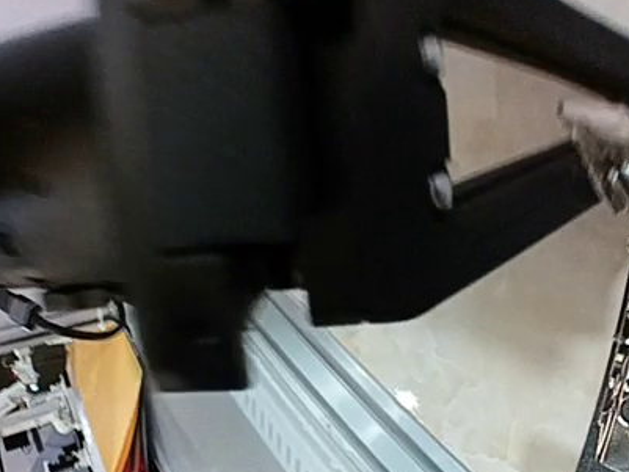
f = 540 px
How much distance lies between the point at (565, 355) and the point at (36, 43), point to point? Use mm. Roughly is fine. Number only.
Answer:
154
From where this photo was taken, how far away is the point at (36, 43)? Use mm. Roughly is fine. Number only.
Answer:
87
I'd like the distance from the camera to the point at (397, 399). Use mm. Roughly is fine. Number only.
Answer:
216
